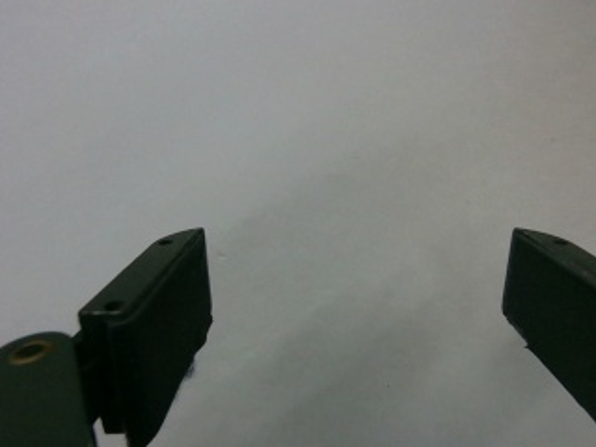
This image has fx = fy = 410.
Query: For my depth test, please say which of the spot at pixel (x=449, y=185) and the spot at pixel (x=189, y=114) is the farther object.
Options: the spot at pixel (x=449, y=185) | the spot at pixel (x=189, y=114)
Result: the spot at pixel (x=189, y=114)
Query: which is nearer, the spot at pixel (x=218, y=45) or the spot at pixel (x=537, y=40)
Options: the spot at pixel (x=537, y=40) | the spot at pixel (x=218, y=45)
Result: the spot at pixel (x=537, y=40)
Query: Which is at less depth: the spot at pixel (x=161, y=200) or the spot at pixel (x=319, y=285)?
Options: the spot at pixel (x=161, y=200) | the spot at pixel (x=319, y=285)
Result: the spot at pixel (x=319, y=285)
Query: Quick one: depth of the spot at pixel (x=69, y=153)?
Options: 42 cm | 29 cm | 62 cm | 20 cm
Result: 20 cm
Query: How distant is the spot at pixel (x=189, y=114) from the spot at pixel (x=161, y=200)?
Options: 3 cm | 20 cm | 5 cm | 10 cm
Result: 5 cm
